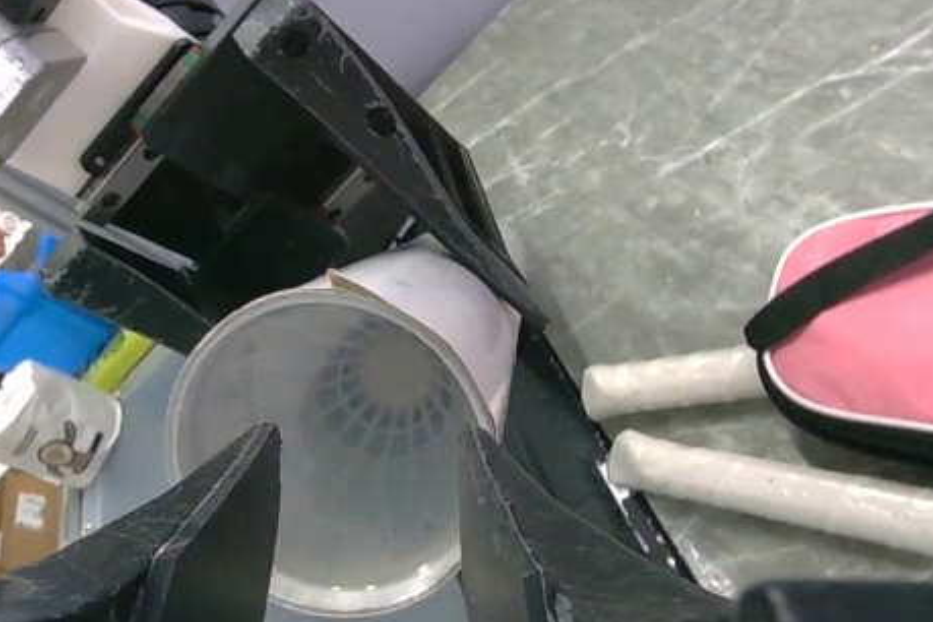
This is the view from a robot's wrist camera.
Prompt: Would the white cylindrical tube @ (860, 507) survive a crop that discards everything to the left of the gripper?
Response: yes

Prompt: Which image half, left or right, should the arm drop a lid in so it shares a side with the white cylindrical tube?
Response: right

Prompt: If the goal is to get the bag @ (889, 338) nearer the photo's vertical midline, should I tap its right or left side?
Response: right

